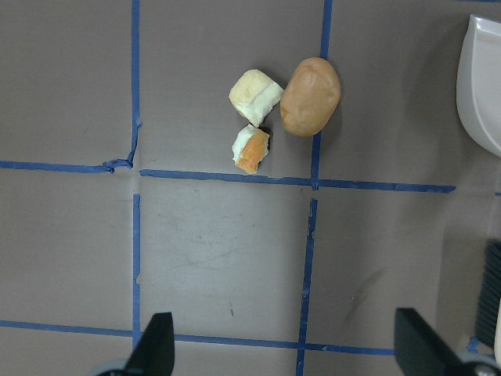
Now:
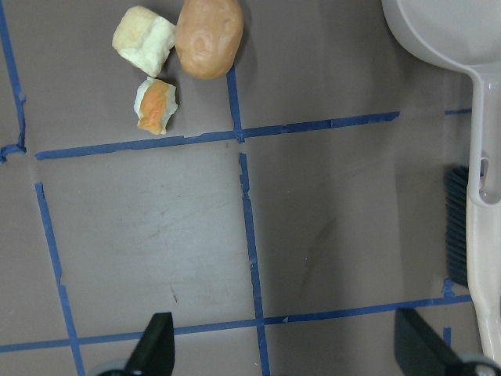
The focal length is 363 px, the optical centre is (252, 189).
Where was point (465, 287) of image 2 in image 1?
[490, 347]
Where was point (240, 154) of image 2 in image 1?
[312, 199]
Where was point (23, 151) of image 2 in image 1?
[130, 166]
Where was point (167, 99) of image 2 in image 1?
[265, 147]
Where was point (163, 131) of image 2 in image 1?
[255, 172]
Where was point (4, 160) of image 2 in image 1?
[112, 171]
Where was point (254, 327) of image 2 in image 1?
[296, 350]
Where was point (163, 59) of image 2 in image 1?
[266, 113]
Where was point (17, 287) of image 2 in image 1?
[99, 279]
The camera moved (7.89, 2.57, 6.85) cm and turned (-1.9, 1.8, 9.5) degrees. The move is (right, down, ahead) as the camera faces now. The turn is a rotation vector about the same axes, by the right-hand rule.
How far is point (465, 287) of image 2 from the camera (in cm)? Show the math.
Same point in image 1: (490, 347)
Lens distortion: small
With the camera's turn undone = (490, 347) rotated by (1.9, -1.8, -9.5) degrees = (492, 291)
Shift in x = 492 − 465 = 27 px
Pixels from centre = 492 − 252 = 240 px
Depth = (focal length × move right − pixels from centre × move ahead) ÷ shift = (363 × 7.89 − 240 × 6.85) ÷ 27 = (2864.07 − 1644) ÷ 27 = 1220.07 ÷ 27 = 45.2 cm
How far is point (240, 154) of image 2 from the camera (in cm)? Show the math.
Same point in image 1: (312, 199)
Lens distortion: small
With the camera's turn undone = (312, 199) rotated by (1.9, -1.8, -9.5) degrees = (300, 178)
Shift in x = 300 − 240 = 60 px
Pixels from centre = 300 − 252 = 48 px
Depth = (focal length × move right − pixels from centre × move ahead) ÷ shift = (363 × 7.89 − 48 × 6.85) ÷ 60 = (2864.07 − 328.8) ÷ 60 = 2535.27 ÷ 60 = 42.3 cm
